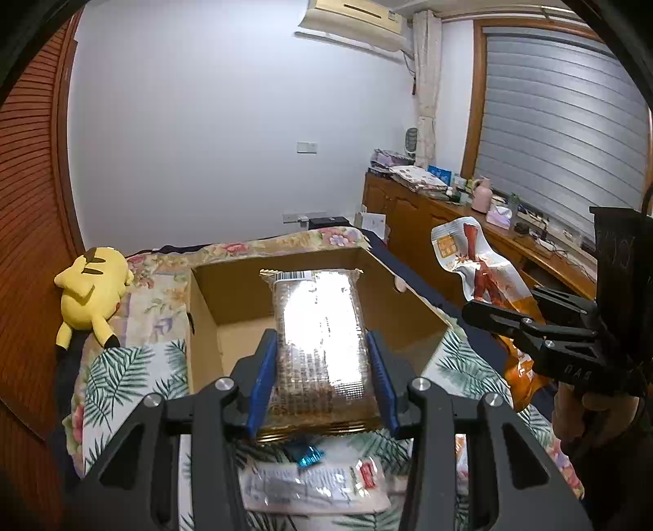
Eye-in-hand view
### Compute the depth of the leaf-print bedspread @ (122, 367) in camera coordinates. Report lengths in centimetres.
28.6

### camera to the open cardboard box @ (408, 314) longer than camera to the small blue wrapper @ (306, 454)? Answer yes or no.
Yes.

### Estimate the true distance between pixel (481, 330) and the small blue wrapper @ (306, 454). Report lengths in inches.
34.2

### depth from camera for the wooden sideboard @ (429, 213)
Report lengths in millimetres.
1584

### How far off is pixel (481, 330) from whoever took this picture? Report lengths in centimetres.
82.0

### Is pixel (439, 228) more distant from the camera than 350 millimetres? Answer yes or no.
No.

